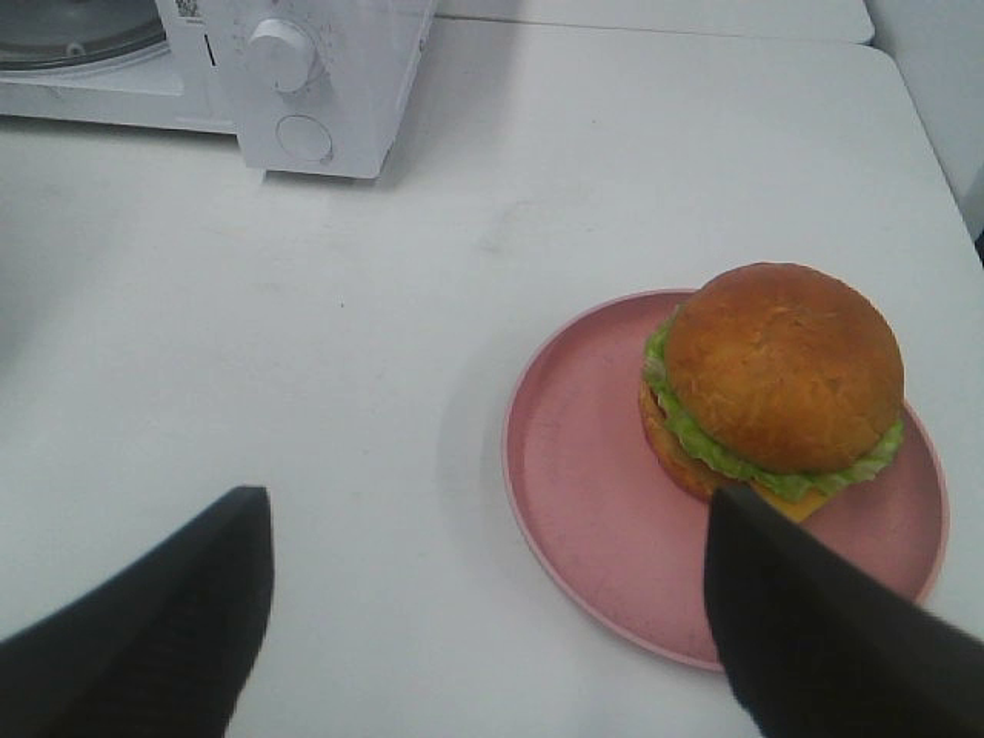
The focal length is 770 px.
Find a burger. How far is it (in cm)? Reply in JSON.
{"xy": [771, 391], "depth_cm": 30.3}
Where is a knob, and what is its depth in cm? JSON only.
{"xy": [282, 54], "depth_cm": 43.3}
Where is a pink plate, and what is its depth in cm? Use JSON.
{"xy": [617, 534], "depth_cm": 36.3}
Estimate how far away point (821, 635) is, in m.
0.088
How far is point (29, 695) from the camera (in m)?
0.064
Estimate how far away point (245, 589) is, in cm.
10.5
